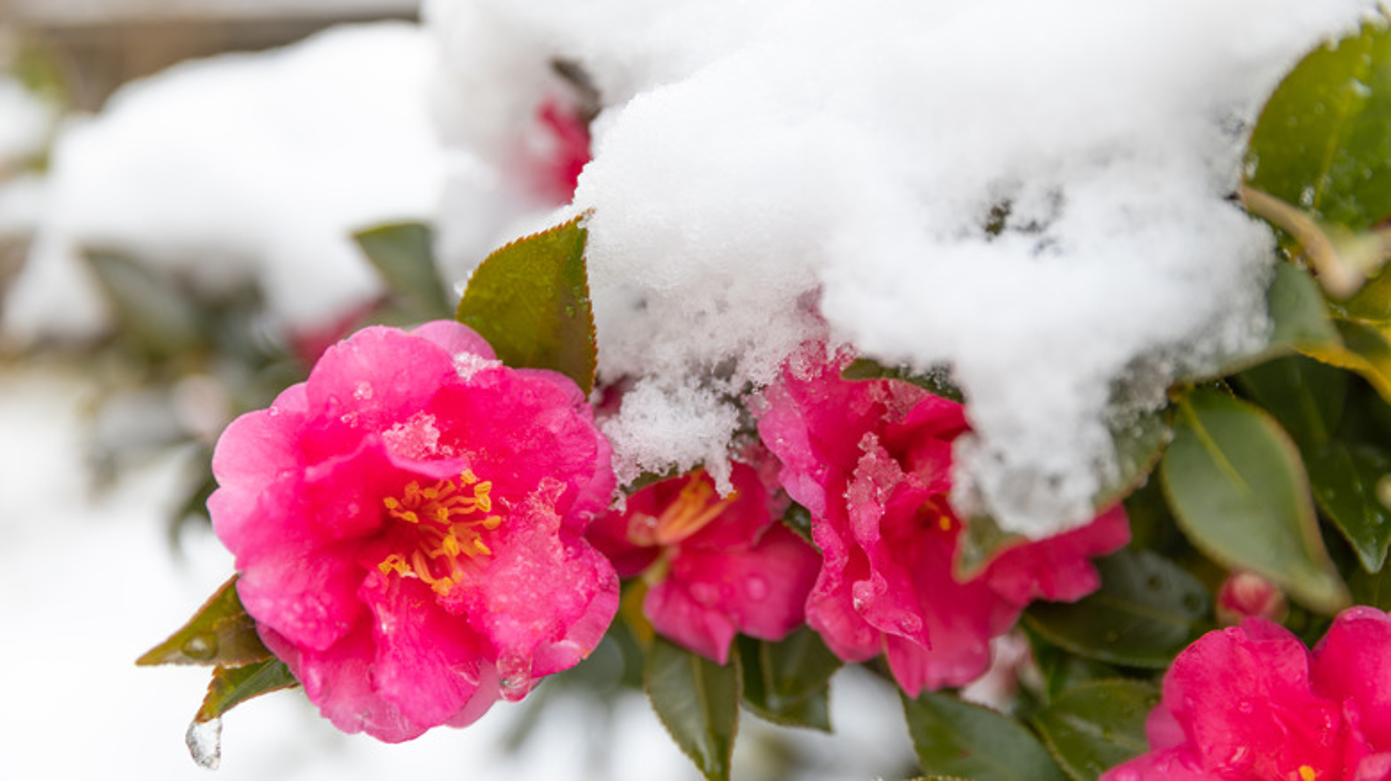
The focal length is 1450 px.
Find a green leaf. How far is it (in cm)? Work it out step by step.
Location: (1247, 498)
Opposite edges: (1181, 400), (1329, 612)
Apparent size = sqrt((1329 - 1181)^2 + (612 - 400)^2) = 259 px
Real size: about 3.9 cm
Distance = focal length * real size / apparent size = 1450 * 3.9 / 259 = 21.8 cm
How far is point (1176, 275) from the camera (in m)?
0.225
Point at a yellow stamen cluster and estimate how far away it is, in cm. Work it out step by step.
Location: (443, 528)
Opposite edges: (409, 576), (477, 476)
Apparent size = sqrt((477 - 409)^2 + (576 - 476)^2) = 121 px
Real size: about 2.1 cm
Distance = focal length * real size / apparent size = 1450 * 2.1 / 121 = 25.2 cm
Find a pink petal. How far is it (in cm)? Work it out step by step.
Location: (537, 589)
Opposite edges: (532, 674), (544, 482)
Apparent size = sqrt((544 - 532)^2 + (674 - 482)^2) = 192 px
Real size: about 3.3 cm
Distance = focal length * real size / apparent size = 1450 * 3.3 / 192 = 24.9 cm
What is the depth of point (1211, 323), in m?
0.225
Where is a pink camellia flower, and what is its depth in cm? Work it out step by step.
Location: (419, 528)
Opposite edges: (348, 339), (484, 710)
Apparent size = sqrt((484 - 348)^2 + (710 - 339)^2) = 395 px
Real size: about 6.7 cm
Distance = focal length * real size / apparent size = 1450 * 6.7 / 395 = 24.6 cm
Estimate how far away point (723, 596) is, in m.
0.294
